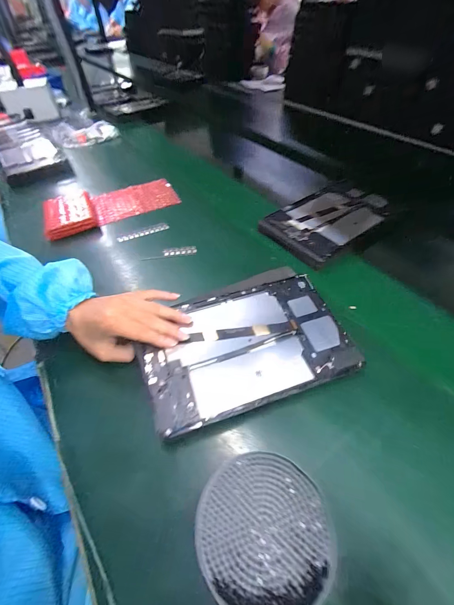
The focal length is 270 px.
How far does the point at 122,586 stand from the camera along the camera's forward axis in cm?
23.0

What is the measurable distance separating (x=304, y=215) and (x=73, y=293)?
41.4 centimetres

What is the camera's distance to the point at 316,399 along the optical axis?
305 mm

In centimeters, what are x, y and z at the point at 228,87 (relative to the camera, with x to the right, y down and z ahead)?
(0.6, -99.8, 126.7)

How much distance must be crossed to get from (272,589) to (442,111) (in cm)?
106.3

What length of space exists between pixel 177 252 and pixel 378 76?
2.857 ft

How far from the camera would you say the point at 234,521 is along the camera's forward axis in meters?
0.245

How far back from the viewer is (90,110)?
3.268 ft

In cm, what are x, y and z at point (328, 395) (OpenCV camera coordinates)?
(11.5, 10.5, 30.7)

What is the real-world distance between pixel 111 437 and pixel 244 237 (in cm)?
38.0

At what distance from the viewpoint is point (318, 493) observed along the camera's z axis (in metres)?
0.252

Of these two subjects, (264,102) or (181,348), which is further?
(264,102)

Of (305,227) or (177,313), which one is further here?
(305,227)

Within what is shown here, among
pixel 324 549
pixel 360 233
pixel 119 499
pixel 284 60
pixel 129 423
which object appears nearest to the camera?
pixel 324 549

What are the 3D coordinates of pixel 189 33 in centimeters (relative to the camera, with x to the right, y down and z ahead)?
(-22.9, -163.1, 164.9)

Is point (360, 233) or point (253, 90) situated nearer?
point (360, 233)

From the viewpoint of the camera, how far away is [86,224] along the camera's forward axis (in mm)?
550

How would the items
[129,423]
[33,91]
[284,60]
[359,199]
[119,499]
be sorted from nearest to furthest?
[119,499]
[129,423]
[359,199]
[33,91]
[284,60]

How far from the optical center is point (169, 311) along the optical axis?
0.340 metres

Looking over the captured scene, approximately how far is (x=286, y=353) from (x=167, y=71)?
176.6cm

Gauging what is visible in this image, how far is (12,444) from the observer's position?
0.955 ft

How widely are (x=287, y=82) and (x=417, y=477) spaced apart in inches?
52.85

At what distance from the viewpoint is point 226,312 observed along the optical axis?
358mm
